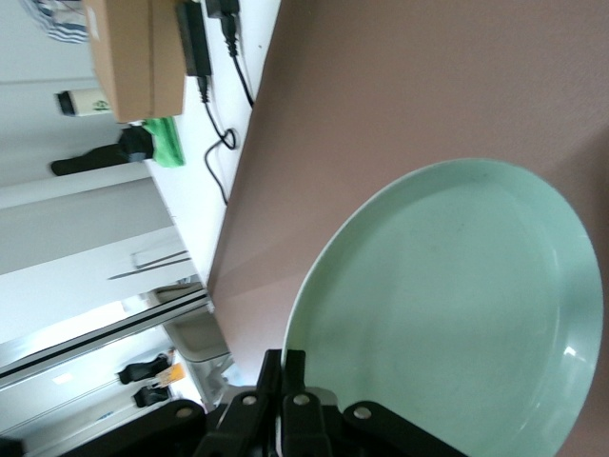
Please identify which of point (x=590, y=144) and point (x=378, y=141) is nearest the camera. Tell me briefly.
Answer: point (x=590, y=144)
